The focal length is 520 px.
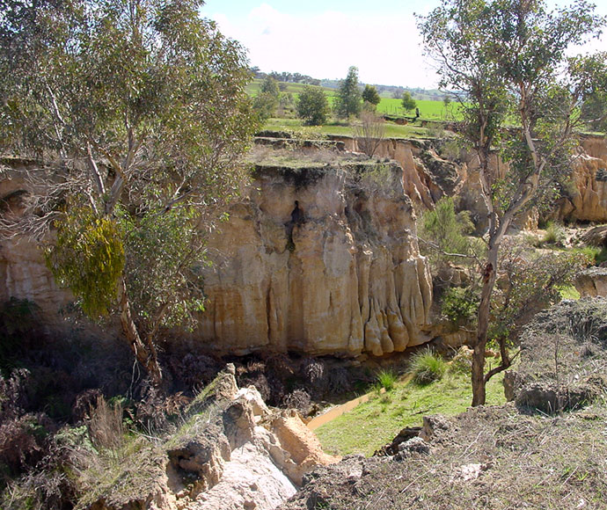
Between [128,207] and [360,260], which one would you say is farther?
[360,260]

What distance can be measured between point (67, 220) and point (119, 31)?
3.00m

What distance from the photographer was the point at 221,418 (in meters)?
7.71

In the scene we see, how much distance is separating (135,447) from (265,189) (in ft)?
22.9

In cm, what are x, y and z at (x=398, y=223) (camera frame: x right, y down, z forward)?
(263, -86, 1443)

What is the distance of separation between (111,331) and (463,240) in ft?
39.3

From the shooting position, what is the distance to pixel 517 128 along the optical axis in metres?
10.4

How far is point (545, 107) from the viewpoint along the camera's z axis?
9.31m

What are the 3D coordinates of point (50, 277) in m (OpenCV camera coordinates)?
(-5.23, 0.46, 10.83)

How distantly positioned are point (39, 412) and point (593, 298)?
30.6 ft

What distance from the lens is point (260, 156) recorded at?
45.3ft

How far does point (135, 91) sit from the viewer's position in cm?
796

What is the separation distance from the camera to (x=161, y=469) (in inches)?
252

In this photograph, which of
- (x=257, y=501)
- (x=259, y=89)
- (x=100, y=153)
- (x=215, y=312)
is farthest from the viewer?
(x=259, y=89)

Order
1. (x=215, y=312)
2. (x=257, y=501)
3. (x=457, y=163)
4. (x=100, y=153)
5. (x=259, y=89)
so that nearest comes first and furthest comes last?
(x=257, y=501)
(x=100, y=153)
(x=215, y=312)
(x=457, y=163)
(x=259, y=89)

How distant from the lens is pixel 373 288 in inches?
546

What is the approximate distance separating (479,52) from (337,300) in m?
6.51

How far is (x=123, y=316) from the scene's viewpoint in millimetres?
8680

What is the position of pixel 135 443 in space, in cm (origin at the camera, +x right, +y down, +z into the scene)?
(-245, 275, 764)

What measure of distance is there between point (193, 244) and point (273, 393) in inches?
160

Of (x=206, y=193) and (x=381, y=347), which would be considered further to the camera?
(x=381, y=347)

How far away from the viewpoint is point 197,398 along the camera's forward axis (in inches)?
362

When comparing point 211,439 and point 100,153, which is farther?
point 100,153
